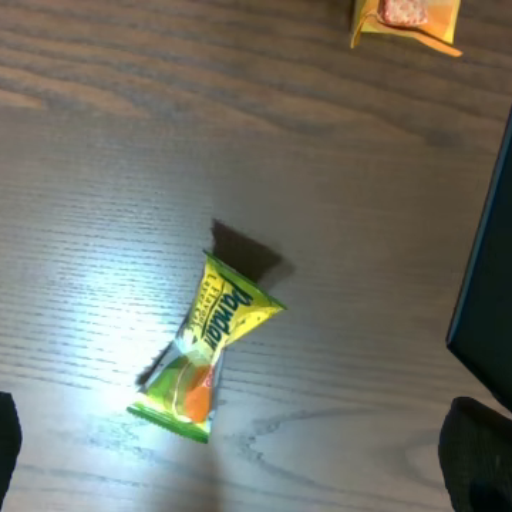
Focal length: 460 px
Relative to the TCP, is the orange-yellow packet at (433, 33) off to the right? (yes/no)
yes
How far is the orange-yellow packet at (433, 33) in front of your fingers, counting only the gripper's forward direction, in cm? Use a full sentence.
For the fingertips to be even with the orange-yellow packet at (433, 33), the arm must advance 18.8 centimeters.
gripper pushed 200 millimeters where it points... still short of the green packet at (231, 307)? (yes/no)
no
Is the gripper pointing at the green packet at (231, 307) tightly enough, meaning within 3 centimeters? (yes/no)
no
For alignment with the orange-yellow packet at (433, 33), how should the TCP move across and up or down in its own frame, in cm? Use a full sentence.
It's 10.5 centimeters to the right and 7.2 centimeters up in the gripper's frame.
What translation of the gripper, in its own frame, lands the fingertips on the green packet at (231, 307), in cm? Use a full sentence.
The gripper should go 0.3 centimeters to the right, 6.7 centimeters down and 14.9 centimeters forward.
